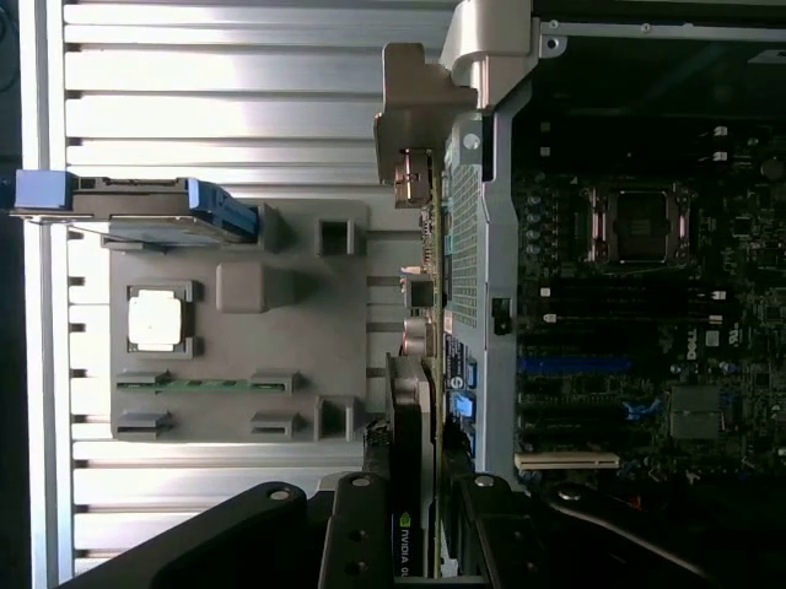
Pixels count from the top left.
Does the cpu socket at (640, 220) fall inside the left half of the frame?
no
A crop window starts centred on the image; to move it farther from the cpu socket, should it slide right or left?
left
